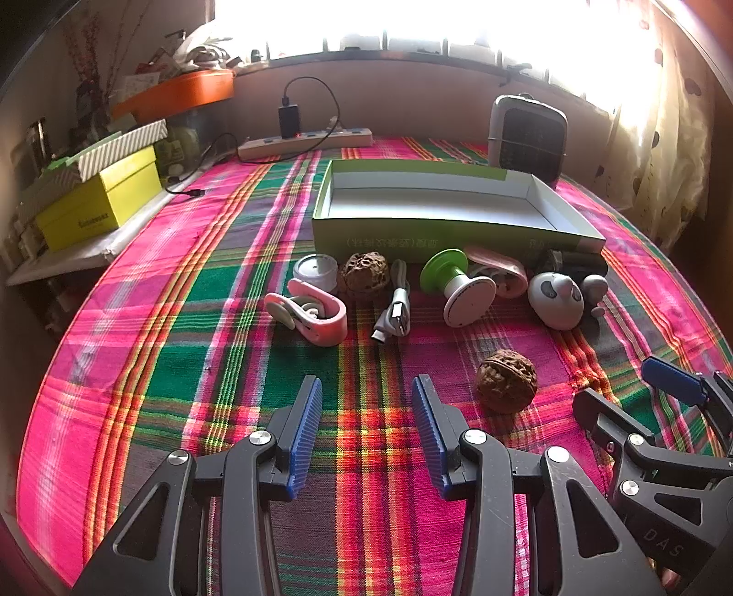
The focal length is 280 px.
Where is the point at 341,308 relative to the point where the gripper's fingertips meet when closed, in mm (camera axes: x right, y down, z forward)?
(-12, -36, 10)

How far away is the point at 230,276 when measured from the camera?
188 mm

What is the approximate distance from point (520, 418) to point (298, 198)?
0.279 meters

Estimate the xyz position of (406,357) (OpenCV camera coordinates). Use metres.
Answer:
(0.020, 0.023, 0.140)

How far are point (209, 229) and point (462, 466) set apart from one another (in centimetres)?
28.4

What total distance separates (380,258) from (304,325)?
2.19 inches

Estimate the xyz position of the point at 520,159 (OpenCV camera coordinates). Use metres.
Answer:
(0.213, -0.211, 0.307)

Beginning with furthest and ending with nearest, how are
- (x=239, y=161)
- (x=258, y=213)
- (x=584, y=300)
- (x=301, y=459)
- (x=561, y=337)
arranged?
(x=239, y=161) → (x=258, y=213) → (x=584, y=300) → (x=561, y=337) → (x=301, y=459)

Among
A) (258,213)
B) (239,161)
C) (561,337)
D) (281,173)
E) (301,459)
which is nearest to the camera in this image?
(301,459)

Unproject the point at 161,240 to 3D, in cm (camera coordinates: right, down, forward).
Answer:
(-21.8, -7.6, 23.7)

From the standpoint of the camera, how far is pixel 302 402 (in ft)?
0.307

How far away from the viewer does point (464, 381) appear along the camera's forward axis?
129 mm

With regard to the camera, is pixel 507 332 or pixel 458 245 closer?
pixel 507 332

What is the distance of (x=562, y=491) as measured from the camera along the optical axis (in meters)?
0.047

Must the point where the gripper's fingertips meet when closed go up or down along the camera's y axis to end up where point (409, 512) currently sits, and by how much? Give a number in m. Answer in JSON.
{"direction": "down", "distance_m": 0.042}

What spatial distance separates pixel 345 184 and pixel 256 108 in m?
0.470

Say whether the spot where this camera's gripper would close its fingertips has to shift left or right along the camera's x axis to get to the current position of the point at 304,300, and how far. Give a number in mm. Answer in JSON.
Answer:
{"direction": "left", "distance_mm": 34}

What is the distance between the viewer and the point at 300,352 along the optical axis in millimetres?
142

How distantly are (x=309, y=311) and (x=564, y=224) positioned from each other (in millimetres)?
261

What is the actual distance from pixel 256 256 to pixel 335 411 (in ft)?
0.463

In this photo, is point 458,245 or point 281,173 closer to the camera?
point 458,245

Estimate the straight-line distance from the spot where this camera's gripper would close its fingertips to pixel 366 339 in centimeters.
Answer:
2.7

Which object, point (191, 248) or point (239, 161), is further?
point (239, 161)

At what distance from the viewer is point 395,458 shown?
10.4 centimetres

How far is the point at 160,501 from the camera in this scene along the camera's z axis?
0.149 feet

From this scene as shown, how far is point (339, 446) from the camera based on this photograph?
108 millimetres

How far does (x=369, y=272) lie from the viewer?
149 mm
